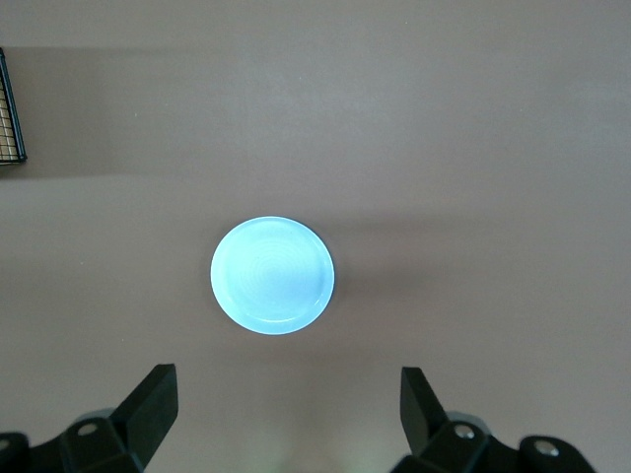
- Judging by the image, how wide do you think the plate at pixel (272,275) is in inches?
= 7.4
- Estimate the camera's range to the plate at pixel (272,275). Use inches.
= 23.3
